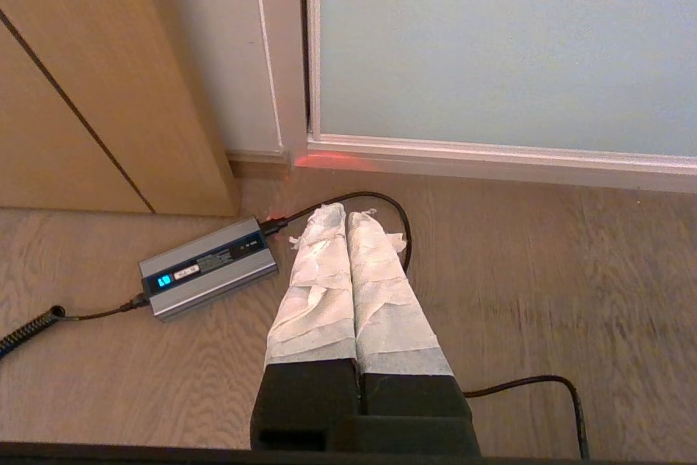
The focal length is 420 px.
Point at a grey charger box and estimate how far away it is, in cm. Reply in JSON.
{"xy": [215, 263], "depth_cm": 70.8}
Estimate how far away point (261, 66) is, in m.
0.61
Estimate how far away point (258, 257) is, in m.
0.71
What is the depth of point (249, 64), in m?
0.60
